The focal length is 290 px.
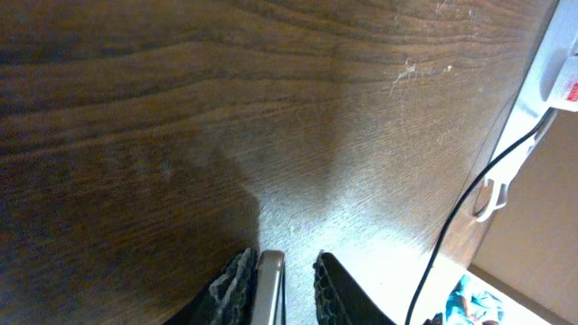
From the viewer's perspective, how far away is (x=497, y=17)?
0.586ft

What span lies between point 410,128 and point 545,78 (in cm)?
26.1

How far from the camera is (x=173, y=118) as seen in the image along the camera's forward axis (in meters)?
0.06

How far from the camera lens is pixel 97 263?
0.06 metres

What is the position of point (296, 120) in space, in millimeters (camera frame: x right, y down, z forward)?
(2, -13, 90)

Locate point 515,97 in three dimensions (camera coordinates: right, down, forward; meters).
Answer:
(0.243, -0.071, 0.312)

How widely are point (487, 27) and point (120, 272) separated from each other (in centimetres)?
21.6

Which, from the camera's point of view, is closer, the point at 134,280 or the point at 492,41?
the point at 134,280

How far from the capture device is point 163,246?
0.240 feet

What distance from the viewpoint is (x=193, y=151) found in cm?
6.9

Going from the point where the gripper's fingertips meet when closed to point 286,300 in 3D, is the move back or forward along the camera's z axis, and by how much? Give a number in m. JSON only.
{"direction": "forward", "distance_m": 0.033}

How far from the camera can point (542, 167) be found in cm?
65.2

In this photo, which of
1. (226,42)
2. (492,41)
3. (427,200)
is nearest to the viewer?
(226,42)

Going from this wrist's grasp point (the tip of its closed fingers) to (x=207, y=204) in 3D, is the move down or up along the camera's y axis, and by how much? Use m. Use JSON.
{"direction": "up", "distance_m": 0.023}

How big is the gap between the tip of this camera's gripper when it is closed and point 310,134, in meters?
0.04

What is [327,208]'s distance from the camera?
12.2 cm

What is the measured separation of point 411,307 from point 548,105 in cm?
26.9

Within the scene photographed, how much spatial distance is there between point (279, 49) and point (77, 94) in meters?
0.05

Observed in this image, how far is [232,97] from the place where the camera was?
0.07 metres

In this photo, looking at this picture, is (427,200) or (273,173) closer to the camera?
(273,173)

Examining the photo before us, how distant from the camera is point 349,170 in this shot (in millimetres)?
123

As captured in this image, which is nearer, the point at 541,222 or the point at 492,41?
the point at 492,41

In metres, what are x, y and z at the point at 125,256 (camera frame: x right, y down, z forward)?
(-0.038, 0.022, 0.067)

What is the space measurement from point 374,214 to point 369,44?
0.09 m

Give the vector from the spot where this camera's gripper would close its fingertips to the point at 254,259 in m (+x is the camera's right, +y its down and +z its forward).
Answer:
(-0.011, -0.002, 0.002)

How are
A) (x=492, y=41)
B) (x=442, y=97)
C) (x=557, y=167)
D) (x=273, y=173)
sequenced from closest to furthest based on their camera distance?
1. (x=273, y=173)
2. (x=442, y=97)
3. (x=492, y=41)
4. (x=557, y=167)

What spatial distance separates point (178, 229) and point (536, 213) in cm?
86.4
